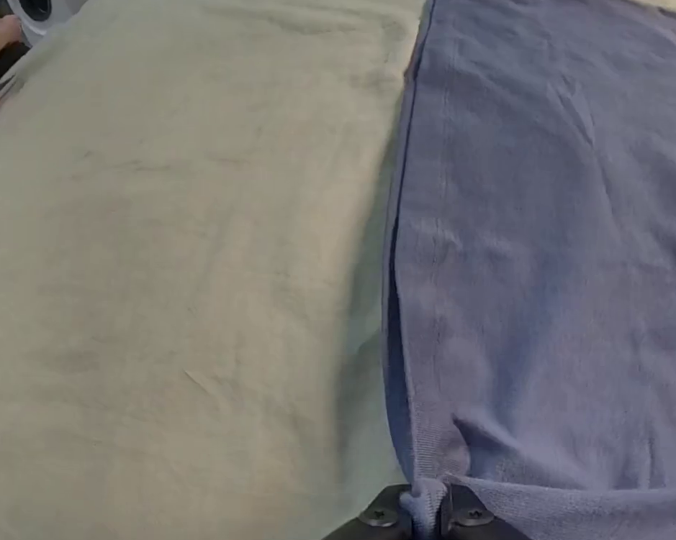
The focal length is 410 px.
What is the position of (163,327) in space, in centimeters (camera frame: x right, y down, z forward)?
(-7.7, 2.3, 17.0)

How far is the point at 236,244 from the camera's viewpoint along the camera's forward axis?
0.185 metres

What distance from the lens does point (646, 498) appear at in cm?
9.7

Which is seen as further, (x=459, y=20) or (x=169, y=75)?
(x=169, y=75)

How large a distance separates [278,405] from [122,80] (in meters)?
0.344

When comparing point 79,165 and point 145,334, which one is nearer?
point 145,334

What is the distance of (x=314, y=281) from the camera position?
167mm

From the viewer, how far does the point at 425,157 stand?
19.5cm

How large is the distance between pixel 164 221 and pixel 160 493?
130mm

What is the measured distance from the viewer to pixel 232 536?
0.123m

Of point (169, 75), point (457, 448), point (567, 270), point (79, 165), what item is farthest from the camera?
point (169, 75)

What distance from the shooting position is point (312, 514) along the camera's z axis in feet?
0.403

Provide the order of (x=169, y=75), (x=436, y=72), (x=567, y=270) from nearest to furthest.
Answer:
(x=567, y=270)
(x=436, y=72)
(x=169, y=75)

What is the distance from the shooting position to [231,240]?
7.35 inches

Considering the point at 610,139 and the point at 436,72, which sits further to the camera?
the point at 436,72

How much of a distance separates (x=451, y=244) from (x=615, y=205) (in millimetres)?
85

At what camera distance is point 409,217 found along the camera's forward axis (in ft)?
0.576

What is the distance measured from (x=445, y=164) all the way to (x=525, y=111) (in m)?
0.063

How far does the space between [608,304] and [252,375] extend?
14.5 centimetres

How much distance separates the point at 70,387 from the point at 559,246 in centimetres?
23.0

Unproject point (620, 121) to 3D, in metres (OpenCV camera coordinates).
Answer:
(0.158, -0.092, 0.190)

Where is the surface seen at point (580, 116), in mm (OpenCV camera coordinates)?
(132, -92, 194)

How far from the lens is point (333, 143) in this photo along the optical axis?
0.210m
